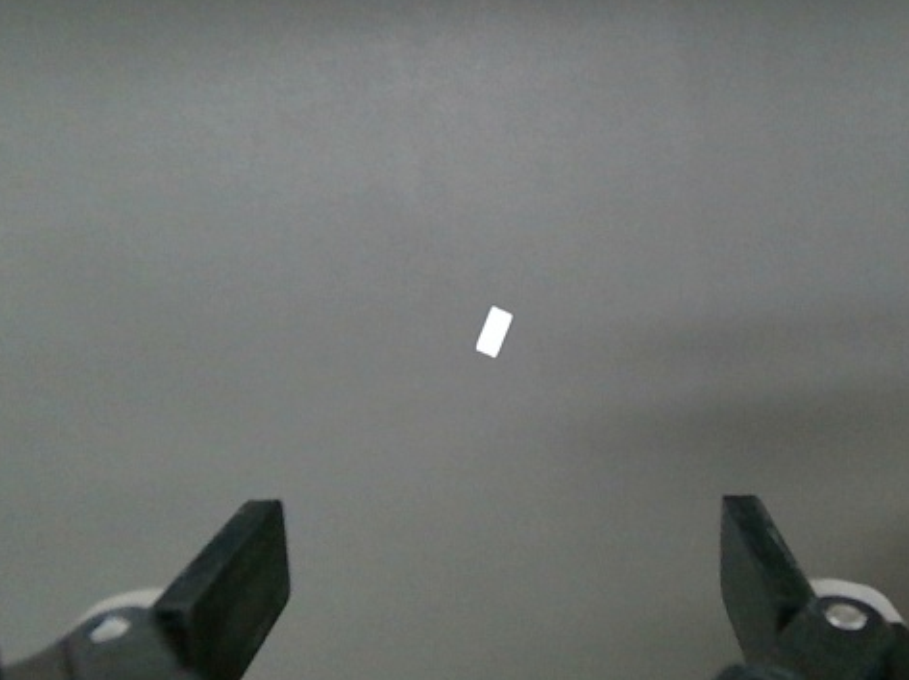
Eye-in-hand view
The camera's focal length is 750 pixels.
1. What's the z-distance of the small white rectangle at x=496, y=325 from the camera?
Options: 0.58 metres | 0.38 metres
0.58 metres
